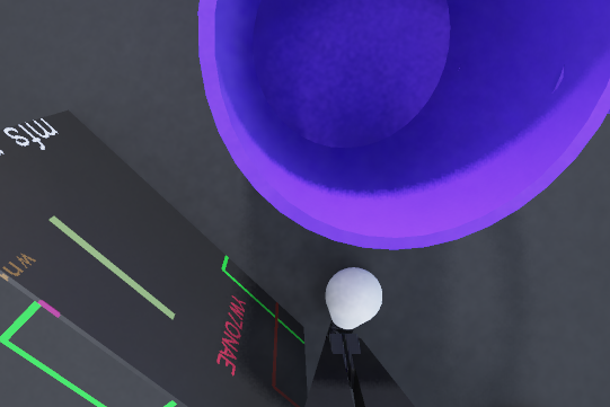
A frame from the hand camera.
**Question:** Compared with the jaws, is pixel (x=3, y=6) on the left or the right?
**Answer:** left

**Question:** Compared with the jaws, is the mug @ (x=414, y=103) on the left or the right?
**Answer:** right

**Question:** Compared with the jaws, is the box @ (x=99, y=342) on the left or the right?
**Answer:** left

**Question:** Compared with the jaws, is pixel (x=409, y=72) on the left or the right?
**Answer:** right

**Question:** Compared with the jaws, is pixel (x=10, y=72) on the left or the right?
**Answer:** left

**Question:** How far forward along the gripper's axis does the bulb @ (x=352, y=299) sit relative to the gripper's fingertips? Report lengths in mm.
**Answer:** 20

